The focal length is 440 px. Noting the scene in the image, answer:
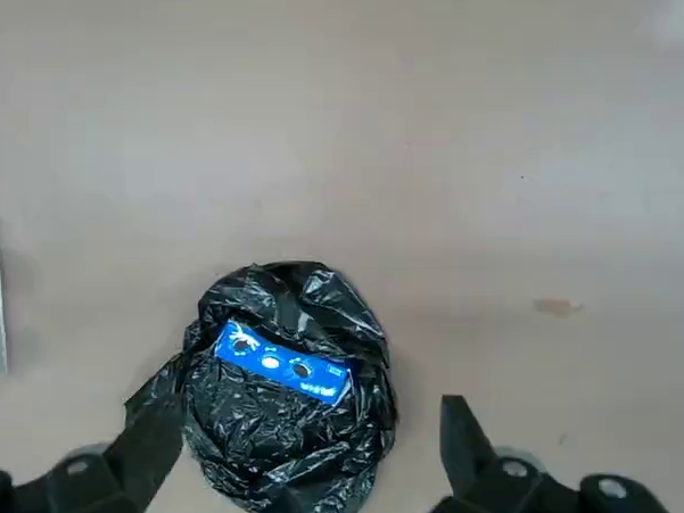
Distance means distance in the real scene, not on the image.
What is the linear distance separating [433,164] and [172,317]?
1.423 feet

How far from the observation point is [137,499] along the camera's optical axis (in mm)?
112

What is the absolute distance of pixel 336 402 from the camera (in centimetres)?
59.2

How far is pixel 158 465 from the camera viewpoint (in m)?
0.124

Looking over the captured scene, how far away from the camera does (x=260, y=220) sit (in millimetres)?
624

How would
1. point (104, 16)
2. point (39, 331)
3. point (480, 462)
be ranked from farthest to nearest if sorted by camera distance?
point (39, 331), point (104, 16), point (480, 462)

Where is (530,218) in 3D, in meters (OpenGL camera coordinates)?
(0.267, 0.053, -0.626)

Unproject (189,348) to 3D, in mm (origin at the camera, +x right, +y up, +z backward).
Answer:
(-211, -128, -607)

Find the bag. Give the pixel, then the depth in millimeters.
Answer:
(288, 456), 650 millimeters

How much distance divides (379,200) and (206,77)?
0.292 m

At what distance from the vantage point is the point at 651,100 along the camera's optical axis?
60.7 centimetres

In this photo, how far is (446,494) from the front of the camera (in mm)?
665

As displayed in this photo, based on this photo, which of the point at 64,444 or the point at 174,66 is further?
the point at 64,444

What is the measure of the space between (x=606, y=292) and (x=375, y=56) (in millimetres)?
469

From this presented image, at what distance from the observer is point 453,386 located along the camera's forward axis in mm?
651

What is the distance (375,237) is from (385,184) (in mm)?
75

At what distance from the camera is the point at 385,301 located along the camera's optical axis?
0.638 meters

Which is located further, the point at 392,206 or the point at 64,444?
the point at 64,444
